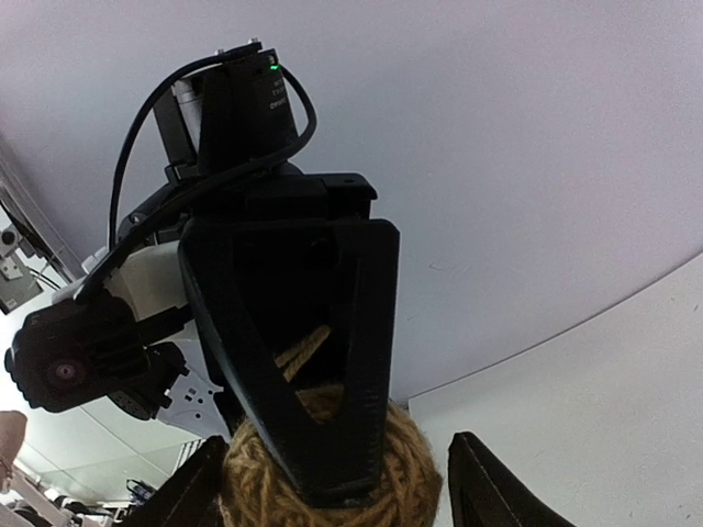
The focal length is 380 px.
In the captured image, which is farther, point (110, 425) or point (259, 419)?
point (110, 425)

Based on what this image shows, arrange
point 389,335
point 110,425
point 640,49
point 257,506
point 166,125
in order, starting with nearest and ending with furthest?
point 257,506, point 389,335, point 166,125, point 640,49, point 110,425

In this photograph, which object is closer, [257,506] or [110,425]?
[257,506]

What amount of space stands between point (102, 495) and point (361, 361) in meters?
3.020

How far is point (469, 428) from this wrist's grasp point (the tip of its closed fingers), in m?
0.507

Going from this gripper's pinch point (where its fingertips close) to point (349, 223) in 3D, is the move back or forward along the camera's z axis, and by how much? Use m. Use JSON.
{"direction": "forward", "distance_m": 0.021}

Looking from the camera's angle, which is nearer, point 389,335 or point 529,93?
point 389,335

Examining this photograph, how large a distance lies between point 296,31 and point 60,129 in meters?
0.363

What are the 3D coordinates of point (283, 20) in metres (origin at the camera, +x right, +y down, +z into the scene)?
(-0.066, -0.269, 0.353)

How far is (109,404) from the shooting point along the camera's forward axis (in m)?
1.306

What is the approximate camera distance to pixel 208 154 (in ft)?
0.555

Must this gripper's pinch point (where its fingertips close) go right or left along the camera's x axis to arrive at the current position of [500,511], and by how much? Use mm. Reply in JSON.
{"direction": "right", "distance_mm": 31}

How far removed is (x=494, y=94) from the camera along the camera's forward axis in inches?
15.02

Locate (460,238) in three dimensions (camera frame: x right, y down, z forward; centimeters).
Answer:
(15.2, -3.3, 47.6)

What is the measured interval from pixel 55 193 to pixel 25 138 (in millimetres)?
105

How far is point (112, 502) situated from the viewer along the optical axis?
2.002m

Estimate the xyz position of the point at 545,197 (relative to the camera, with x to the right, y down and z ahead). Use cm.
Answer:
(26.1, -8.7, 43.8)

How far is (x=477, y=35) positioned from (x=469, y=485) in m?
0.427

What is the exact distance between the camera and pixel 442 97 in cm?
38.9

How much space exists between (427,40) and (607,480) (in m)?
0.556

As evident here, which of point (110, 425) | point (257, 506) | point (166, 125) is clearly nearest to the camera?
point (257, 506)

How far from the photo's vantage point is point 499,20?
0.337 meters

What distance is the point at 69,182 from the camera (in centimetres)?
45.6

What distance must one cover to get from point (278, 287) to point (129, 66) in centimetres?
44.6

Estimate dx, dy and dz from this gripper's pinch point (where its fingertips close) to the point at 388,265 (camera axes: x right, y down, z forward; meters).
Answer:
(0.013, -0.052, 0.014)

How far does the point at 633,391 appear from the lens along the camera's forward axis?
0.390m

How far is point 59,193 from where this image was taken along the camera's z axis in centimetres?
46.5
